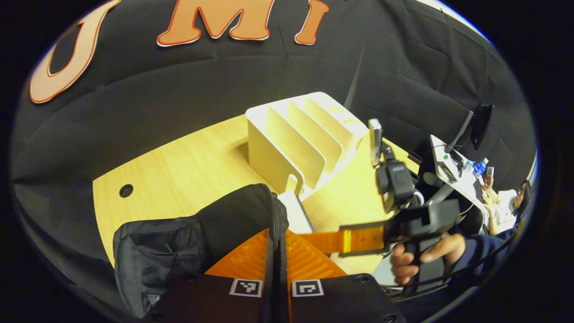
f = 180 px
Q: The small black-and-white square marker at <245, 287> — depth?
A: The small black-and-white square marker at <245, 287> sits about 5.9 cm away.
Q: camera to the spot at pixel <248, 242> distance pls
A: That's 11.3 cm.
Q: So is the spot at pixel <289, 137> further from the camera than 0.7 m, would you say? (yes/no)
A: no
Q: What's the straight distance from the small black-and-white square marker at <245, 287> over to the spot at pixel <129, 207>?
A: 48.7 cm or so.
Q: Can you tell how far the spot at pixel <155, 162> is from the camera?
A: Its depth is about 45.0 cm.
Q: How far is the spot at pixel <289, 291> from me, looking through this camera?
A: It's roughly 6.3 cm from the lens.
